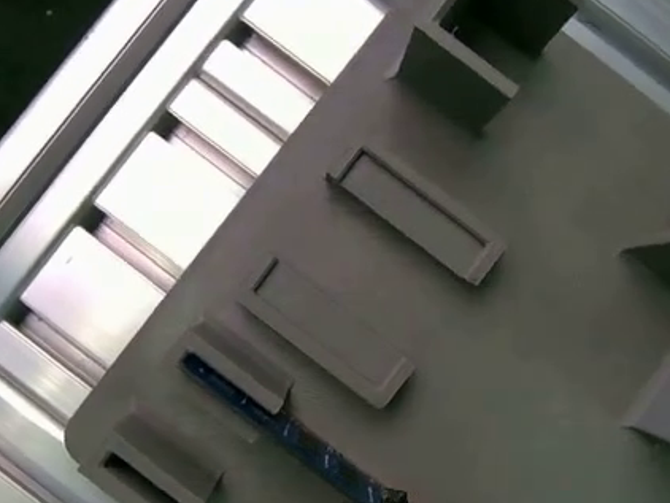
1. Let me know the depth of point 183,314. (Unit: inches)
7.9 in.
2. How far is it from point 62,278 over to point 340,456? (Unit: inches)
4.2 in.
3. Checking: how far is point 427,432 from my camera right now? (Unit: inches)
7.9 in.
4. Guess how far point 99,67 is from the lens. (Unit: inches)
8.2 in.
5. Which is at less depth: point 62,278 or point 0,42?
Point 62,278.
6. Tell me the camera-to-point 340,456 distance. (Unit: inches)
7.7 in.
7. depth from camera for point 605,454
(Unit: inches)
7.9 in.
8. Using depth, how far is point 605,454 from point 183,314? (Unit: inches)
5.6 in.
